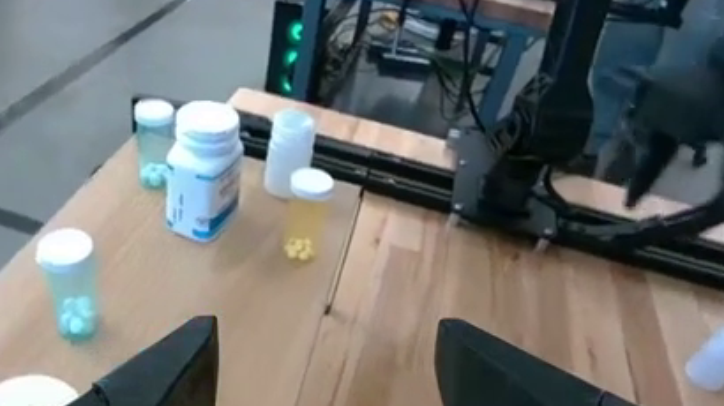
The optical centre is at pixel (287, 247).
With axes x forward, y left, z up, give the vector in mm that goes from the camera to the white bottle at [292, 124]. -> 417, -5, 89
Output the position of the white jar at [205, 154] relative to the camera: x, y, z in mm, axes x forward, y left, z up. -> 358, 50, 58
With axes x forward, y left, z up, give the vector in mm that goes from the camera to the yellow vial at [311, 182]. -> 359, -16, 40
